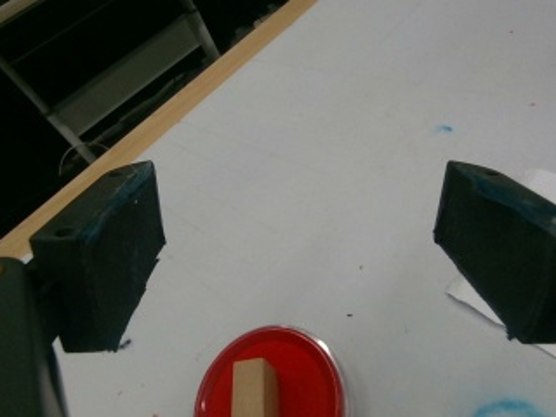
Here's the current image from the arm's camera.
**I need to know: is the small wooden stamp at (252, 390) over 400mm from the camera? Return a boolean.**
False

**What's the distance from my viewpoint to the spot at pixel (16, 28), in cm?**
~113.6cm

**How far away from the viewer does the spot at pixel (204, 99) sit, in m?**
~0.434m

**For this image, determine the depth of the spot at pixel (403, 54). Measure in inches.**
~14.0in

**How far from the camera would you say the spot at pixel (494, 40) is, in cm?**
~32.3cm

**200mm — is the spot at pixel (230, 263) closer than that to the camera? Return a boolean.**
False

